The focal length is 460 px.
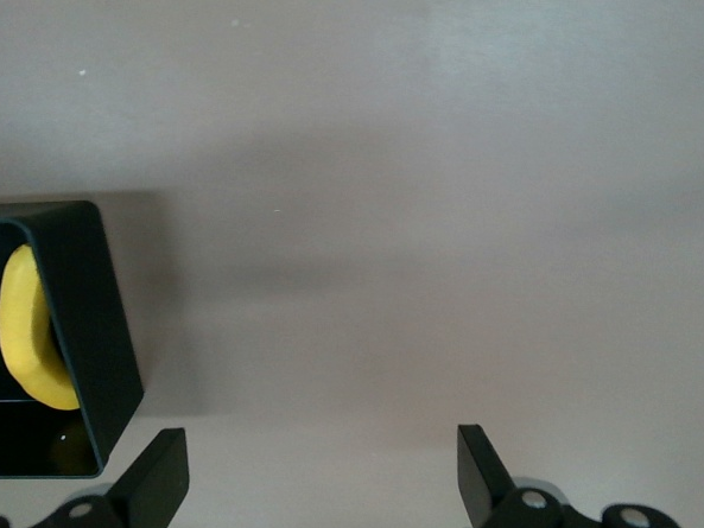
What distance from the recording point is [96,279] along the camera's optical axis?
413mm

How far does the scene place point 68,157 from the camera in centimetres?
41.1

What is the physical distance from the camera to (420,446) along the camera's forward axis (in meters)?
0.501

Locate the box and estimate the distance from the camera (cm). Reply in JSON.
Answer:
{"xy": [83, 325], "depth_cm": 38.8}

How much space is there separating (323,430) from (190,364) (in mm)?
159

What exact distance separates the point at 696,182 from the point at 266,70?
37.2cm

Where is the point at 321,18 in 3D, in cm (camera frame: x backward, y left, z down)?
(-35.8, 2.4, -19.2)

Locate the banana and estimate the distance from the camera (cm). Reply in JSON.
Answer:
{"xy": [24, 330], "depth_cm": 43.7}

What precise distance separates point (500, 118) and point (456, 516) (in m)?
0.447

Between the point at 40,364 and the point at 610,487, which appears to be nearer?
the point at 40,364

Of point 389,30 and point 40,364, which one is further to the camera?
point 40,364

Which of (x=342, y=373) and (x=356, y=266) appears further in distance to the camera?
(x=342, y=373)

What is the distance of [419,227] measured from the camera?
41.3 cm

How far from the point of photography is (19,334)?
17.18 inches

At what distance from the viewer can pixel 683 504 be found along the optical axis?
0.507 metres

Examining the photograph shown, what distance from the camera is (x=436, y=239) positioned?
0.416m

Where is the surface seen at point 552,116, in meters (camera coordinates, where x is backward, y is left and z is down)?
(-0.373, -0.164, -0.120)

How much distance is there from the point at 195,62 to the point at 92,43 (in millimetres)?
86

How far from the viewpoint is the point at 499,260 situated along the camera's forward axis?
16.52 inches
